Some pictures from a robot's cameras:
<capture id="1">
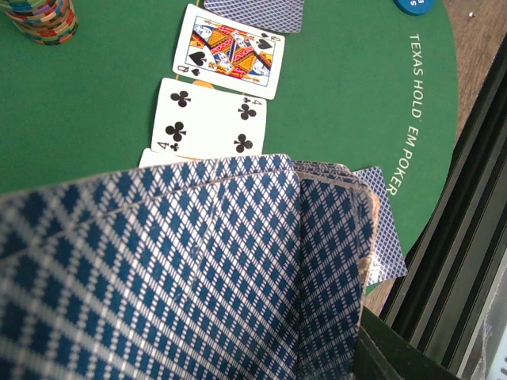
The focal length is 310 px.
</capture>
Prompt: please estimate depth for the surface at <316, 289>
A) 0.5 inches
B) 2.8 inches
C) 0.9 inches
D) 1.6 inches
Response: B)

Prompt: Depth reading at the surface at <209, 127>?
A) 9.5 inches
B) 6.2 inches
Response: A)

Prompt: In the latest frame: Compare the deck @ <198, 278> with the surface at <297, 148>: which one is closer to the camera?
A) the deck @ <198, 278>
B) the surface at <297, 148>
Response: A)

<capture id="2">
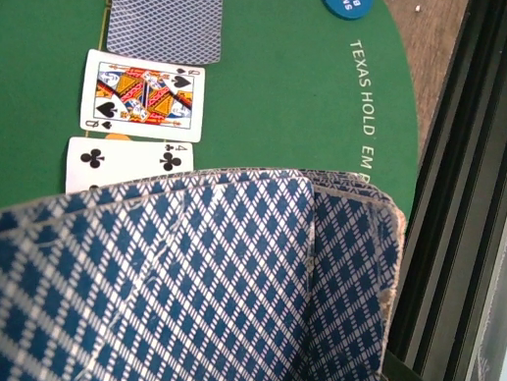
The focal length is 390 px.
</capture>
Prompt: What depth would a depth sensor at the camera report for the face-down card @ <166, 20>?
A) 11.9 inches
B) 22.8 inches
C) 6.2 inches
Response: A)

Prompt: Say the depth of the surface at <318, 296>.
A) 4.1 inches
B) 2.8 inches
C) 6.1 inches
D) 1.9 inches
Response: B)

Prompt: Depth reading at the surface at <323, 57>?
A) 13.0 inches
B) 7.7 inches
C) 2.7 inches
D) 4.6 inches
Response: A)

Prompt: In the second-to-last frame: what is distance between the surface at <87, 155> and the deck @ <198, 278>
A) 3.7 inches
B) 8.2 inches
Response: B)

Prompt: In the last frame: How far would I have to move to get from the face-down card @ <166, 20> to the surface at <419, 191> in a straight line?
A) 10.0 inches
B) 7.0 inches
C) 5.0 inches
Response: A)

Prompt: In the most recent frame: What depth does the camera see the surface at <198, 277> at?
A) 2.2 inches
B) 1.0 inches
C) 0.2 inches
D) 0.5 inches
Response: A)

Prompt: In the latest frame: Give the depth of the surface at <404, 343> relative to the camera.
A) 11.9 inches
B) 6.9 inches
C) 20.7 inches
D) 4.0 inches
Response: A)

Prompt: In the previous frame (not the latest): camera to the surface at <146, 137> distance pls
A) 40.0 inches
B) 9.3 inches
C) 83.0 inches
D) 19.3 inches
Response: B)

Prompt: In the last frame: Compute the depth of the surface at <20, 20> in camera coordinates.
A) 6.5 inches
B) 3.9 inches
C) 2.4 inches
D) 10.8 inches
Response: D)

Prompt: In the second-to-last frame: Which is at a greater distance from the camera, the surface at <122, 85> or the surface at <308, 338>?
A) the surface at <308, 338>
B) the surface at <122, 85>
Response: B)

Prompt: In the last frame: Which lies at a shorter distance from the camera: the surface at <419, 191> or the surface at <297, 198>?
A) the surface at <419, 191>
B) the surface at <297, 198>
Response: B)

